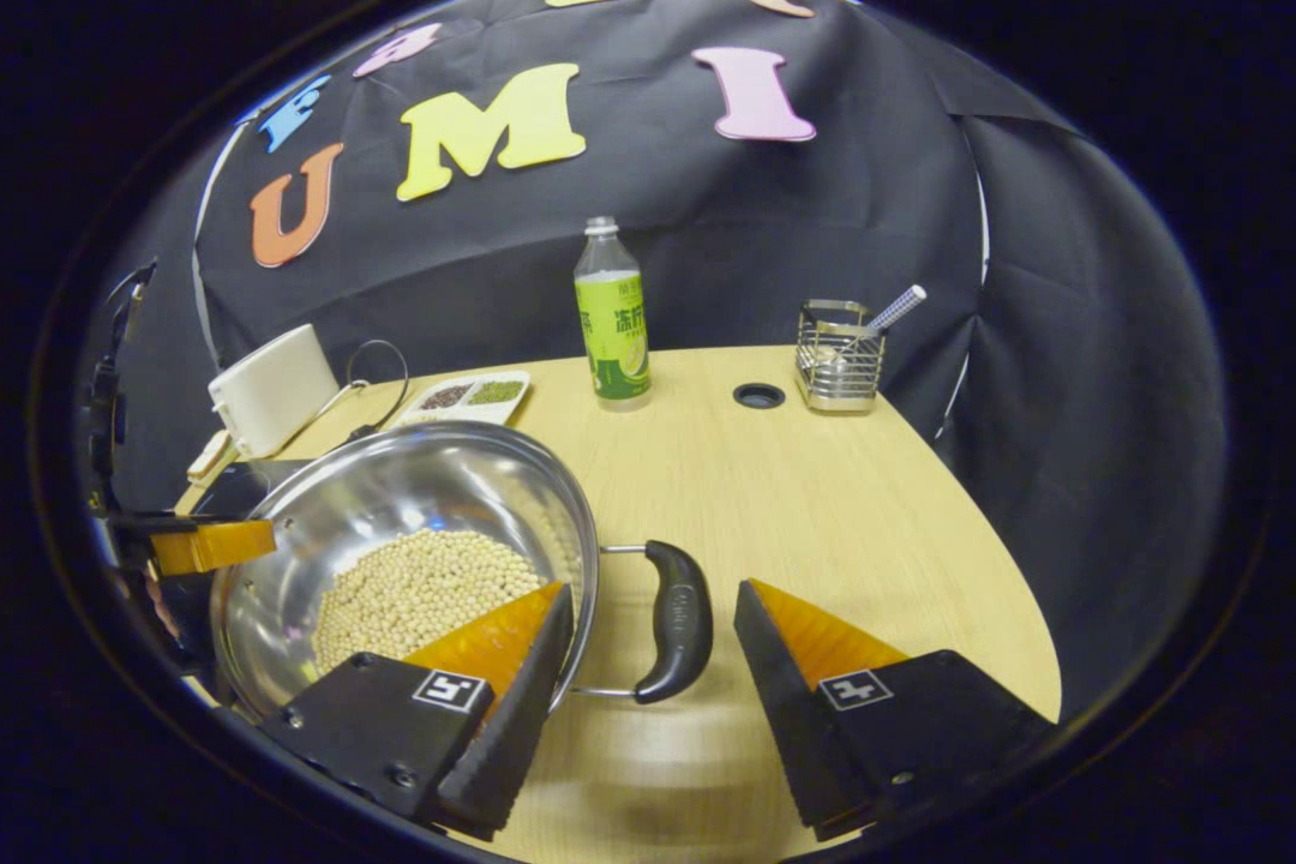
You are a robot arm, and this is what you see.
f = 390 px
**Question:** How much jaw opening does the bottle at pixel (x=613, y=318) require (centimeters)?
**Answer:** 6.1 cm.

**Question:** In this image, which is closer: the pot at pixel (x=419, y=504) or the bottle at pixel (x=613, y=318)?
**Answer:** The pot.

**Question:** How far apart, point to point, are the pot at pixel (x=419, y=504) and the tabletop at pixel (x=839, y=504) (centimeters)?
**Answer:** 30.1 cm.

